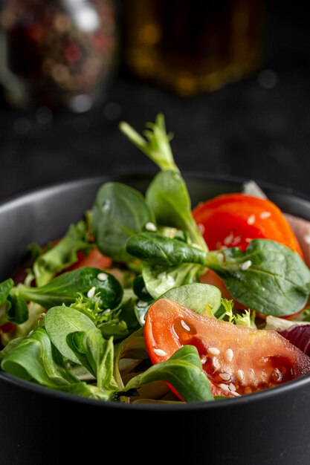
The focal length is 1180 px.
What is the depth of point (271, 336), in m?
0.445
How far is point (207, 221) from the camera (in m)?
0.521
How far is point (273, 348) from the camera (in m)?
0.443
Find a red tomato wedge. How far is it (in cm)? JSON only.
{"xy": [240, 227], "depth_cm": 51.1}
